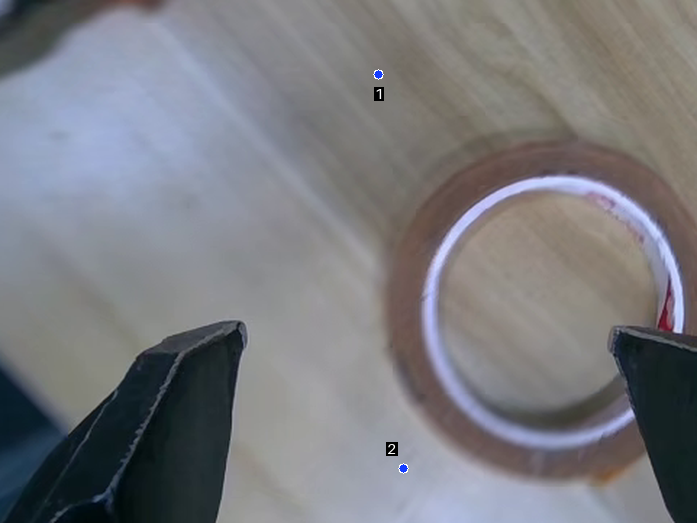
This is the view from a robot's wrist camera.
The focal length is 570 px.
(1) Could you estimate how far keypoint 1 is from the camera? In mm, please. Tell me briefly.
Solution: Close to 174 mm.
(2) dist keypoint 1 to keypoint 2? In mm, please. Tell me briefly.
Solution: Straight line: 119 mm.
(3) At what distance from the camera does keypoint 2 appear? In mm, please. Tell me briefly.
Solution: 169 mm or so.
